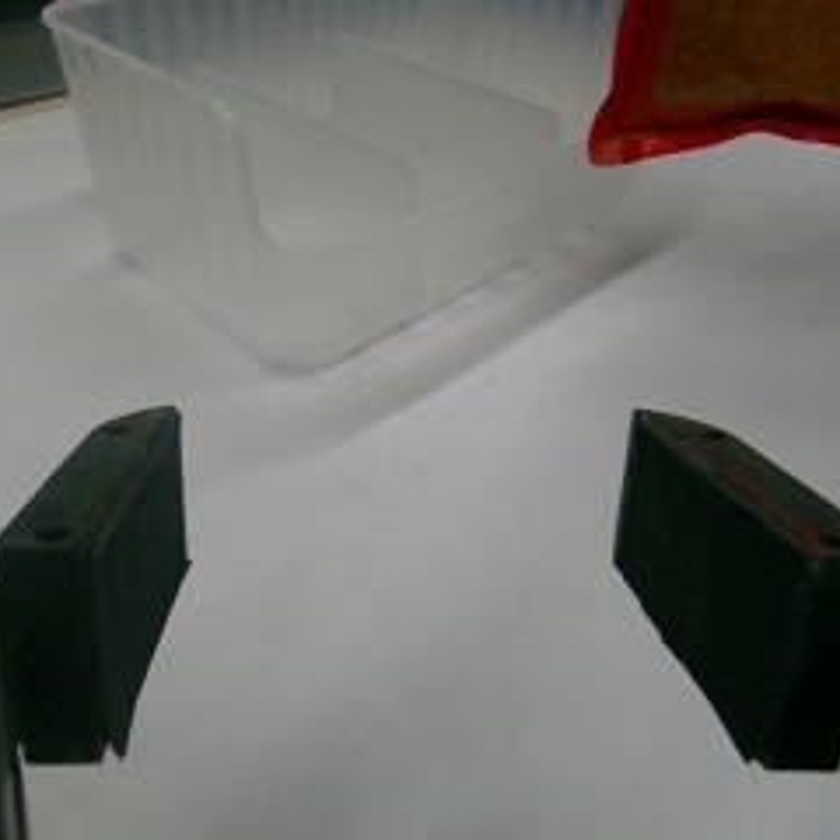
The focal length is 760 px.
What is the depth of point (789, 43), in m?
0.244
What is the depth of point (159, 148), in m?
0.242
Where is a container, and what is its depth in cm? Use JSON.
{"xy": [337, 141], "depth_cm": 26.7}
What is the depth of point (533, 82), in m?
0.380
